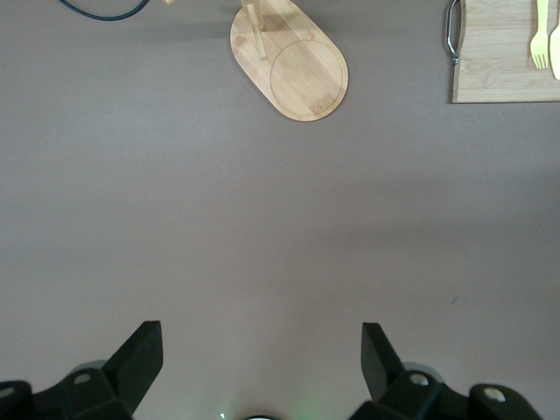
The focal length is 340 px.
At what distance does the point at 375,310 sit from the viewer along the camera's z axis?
2.113ft

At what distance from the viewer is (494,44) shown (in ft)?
1.764

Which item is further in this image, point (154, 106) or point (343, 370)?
point (343, 370)

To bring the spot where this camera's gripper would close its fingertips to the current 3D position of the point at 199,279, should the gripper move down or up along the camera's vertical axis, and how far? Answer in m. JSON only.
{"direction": "down", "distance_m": 0.061}

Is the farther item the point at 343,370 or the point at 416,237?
the point at 343,370

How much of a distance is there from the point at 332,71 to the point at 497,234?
1.367ft

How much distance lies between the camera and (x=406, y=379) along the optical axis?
105 mm

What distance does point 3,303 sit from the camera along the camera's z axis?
2.132 ft

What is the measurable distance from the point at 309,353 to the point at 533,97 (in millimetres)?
600

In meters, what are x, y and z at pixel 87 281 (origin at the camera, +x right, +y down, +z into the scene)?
(-0.372, 0.128, 0.639)

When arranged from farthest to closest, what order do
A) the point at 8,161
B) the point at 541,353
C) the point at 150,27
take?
the point at 541,353 → the point at 8,161 → the point at 150,27

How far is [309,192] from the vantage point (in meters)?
0.603

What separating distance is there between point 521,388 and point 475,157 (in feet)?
1.562

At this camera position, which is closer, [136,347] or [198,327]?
[136,347]

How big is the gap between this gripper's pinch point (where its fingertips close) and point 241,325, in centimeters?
51.8

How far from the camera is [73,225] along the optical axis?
0.619 meters

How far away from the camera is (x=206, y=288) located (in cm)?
63.9

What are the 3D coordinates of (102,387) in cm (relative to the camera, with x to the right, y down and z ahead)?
(-5.4, 5.2, 10.0)

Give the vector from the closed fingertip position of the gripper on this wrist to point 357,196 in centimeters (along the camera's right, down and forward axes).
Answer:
(14.3, -9.3, 43.9)

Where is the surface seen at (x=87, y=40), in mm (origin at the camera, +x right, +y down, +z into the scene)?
(-325, -288, 560)

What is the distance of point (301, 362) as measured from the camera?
66.7 centimetres

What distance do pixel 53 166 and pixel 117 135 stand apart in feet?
0.433

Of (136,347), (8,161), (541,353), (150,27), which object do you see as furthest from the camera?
(541,353)

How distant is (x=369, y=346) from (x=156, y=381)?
26.69 inches

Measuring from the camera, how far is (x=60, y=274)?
0.638 m

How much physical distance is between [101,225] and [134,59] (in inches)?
11.74

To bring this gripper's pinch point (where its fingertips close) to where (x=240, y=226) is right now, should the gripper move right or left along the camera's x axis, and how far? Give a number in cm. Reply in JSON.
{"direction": "left", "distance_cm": 6.7}
